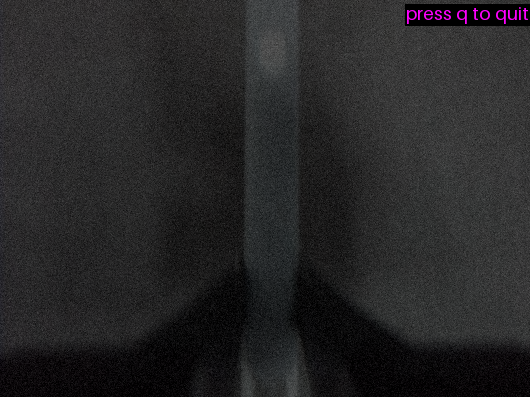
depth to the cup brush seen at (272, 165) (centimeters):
11.7
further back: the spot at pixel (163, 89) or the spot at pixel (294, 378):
spot at pixel (163, 89)
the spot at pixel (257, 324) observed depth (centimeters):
11.7
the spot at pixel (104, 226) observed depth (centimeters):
17.7
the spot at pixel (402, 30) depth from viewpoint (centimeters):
22.0
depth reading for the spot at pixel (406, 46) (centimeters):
21.8
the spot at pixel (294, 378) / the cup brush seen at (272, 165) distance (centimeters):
6.7
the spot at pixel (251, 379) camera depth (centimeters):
11.8
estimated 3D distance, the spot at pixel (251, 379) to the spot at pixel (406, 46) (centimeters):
19.4
